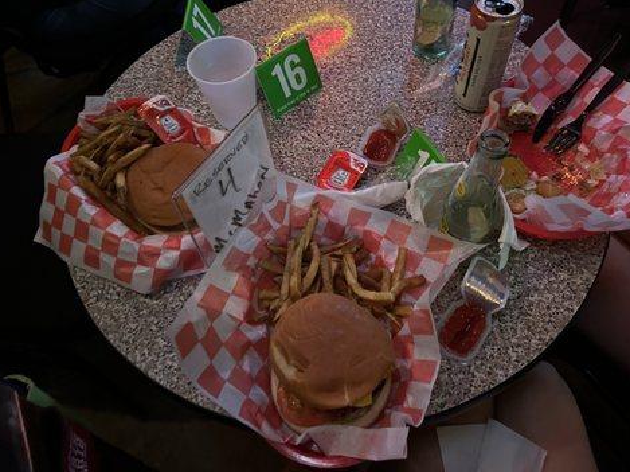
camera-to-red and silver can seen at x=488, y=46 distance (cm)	86
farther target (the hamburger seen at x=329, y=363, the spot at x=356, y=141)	spot at x=356, y=141
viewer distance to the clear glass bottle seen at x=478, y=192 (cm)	80
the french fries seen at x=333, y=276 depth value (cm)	78
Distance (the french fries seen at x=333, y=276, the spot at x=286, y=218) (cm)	9
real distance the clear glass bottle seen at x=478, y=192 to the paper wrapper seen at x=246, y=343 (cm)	28
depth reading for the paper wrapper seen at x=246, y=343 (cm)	76
